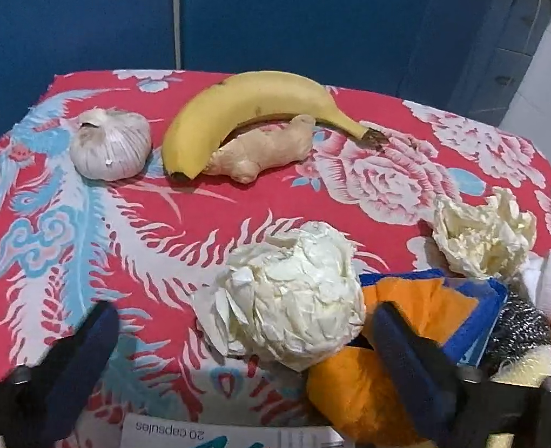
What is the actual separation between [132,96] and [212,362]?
9.21 inches

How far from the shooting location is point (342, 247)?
115mm

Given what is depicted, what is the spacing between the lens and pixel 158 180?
0.202 m

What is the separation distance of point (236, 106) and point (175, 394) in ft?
0.592

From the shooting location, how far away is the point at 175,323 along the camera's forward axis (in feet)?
0.488

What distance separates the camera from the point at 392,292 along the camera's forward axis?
0.407 ft

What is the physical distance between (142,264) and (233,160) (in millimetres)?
80

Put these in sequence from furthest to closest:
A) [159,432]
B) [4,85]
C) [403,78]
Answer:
[403,78] > [4,85] > [159,432]

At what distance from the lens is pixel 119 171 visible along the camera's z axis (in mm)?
182

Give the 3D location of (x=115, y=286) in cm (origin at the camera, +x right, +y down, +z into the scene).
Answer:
(-8.1, 3.3, 15.4)

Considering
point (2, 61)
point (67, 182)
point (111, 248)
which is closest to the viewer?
point (111, 248)

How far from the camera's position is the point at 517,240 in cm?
15.0

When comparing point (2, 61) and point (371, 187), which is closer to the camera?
point (371, 187)

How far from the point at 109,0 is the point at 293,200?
0.321 metres

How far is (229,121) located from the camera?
21.4 cm

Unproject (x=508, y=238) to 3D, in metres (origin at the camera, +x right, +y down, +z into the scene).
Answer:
(0.131, 0.009, 0.153)

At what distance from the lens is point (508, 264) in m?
0.157

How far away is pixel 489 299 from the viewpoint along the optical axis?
132 mm

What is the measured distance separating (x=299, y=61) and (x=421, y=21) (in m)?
0.287

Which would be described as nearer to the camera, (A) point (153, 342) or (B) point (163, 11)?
(A) point (153, 342)

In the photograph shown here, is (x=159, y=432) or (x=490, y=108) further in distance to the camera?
(x=490, y=108)

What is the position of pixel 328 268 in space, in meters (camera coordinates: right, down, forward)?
(0.017, 0.014, 0.106)

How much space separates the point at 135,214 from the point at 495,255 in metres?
0.211
